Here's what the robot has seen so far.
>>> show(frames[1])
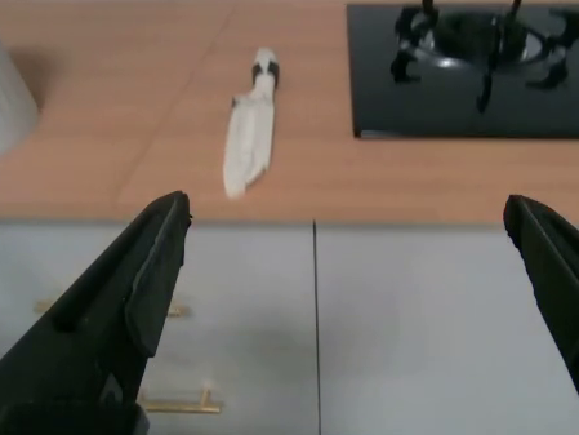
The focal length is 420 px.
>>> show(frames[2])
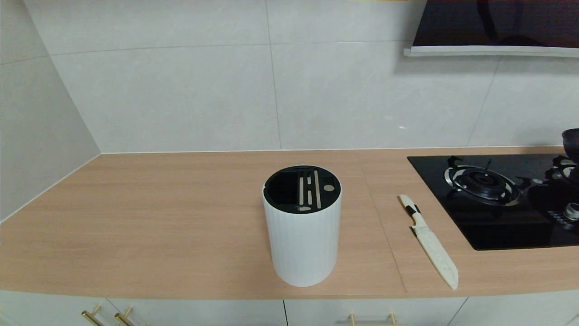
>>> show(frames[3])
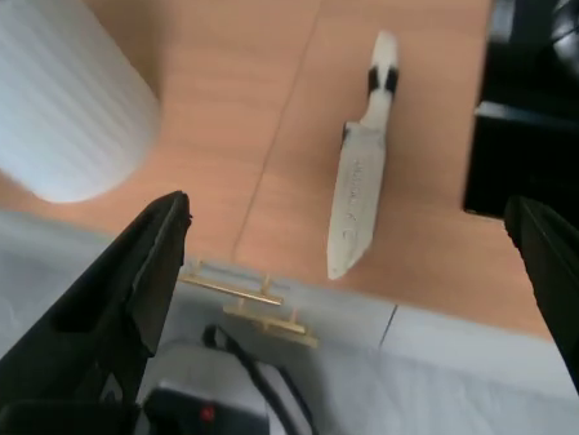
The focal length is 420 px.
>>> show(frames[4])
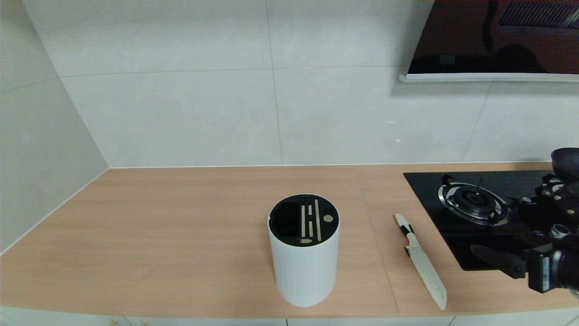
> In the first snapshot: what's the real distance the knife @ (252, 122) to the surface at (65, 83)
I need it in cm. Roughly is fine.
It comes to 25 centimeters.
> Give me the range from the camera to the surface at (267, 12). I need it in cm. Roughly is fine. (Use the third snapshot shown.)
I'd say 51 centimeters.
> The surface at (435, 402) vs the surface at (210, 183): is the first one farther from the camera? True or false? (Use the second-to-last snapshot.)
True
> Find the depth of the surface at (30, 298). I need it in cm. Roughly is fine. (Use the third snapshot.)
That's 133 centimeters.
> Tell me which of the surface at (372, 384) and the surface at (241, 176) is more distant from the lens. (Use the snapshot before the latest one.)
The surface at (372, 384).
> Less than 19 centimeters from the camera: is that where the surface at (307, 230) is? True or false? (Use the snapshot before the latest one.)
False
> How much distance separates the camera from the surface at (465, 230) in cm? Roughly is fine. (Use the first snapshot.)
37 centimeters or so.
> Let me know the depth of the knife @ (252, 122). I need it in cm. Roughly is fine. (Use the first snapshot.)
Estimated at 39 centimeters.
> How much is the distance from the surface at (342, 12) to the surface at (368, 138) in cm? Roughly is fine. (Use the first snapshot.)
34 centimeters or so.
